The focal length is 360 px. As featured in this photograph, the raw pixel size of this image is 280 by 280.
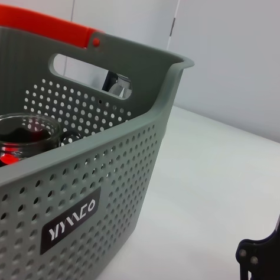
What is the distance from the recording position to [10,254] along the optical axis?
183 millimetres

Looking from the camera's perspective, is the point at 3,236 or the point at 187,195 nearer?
the point at 3,236

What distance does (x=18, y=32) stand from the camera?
42.4 centimetres

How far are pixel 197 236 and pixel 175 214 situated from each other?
0.044 m

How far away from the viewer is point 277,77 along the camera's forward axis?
81.9 cm

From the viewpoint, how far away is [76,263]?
0.257 m

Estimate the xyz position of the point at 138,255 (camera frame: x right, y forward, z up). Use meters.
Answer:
(-0.002, 0.359, -0.115)

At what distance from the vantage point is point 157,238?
0.392 metres

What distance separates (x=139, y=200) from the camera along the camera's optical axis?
1.158 feet

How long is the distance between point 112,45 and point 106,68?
26 mm

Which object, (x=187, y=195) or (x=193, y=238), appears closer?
(x=193, y=238)

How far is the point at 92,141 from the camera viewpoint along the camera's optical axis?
0.206 m

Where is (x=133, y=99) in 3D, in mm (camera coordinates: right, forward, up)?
(-7, 390, 44)

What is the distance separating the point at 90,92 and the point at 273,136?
0.578m

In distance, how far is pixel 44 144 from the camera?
343 millimetres

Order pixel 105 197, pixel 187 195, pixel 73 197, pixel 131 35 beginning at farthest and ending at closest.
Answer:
pixel 131 35
pixel 187 195
pixel 105 197
pixel 73 197

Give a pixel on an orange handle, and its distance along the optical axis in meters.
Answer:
(32, 24), 0.420 meters

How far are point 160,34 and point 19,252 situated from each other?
72.2 cm
